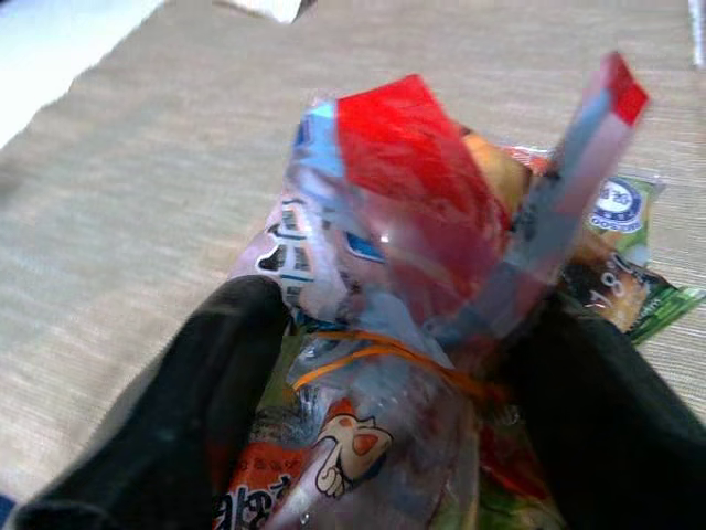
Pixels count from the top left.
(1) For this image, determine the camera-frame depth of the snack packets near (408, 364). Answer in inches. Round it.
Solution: Approximately 3 inches
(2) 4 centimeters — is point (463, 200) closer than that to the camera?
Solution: No
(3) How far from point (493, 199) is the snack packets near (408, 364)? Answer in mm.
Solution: Approximately 33 millimeters
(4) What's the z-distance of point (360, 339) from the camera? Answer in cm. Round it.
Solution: Approximately 9 centimeters
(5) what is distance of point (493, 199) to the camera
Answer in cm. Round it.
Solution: Approximately 7 centimeters
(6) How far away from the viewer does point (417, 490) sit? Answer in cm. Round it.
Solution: Approximately 7 centimeters
